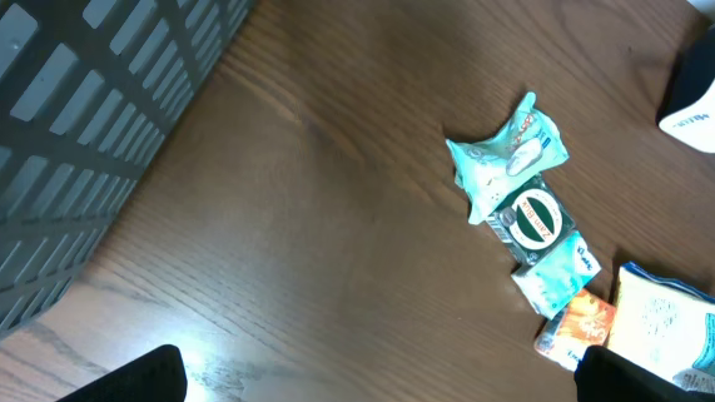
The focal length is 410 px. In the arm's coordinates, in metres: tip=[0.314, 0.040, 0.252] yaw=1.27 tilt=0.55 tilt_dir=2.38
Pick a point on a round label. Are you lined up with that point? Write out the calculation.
Round label: pixel (540, 221)
Going straight down, the gripper lands at: (294, 274)
Gap right in the picture: about 0.221 m
Gap up in the picture: about 0.051 m
Picture right, in the arm's axes = (cos(yaw), sin(yaw)) = (cos(1.27), sin(1.27)) = (0.296, 0.955)
Picture up, in the arm's axes = (-sin(yaw), cos(yaw)) = (-0.955, 0.296)
Move = gap right * picture right + gap up * picture up = 0.221 * (0.296, 0.955) + 0.051 * (-0.955, 0.296) = (0.017, 0.226) m
Target = tip + move = (0.314, 0.040) + (0.017, 0.226) = (0.331, 0.266) m
Distance to move = sqrt(0.017^2 + 0.226^2) = 0.227 m
Lined up (within 0.02 m)? 0.227 >= 0.02, so no
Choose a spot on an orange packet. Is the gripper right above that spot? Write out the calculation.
Orange packet: pixel (579, 327)
Going straight down, the gripper lands at: (294, 274)
Gap right in the picture: about 0.262 m
Gap up in the picture: about -0.049 m
Picture right, in the arm's axes = (cos(yaw), sin(yaw)) = (cos(1.27), sin(1.27)) = (0.296, 0.955)
Picture up, in the arm's axes = (-sin(yaw), cos(yaw)) = (-0.955, 0.296)
Move = gap right * picture right + gap up * picture up = 0.262 * (0.296, 0.955) + (-0.049) * (-0.955, 0.296) = (0.124, 0.236) m
Target = tip + move = (0.314, 0.040) + (0.124, 0.236) = (0.438, 0.276) m
Distance to move = sqrt(0.124^2 + 0.236^2) = 0.267 m
Lined up (within 0.02 m)? 0.267 >= 0.02, so no
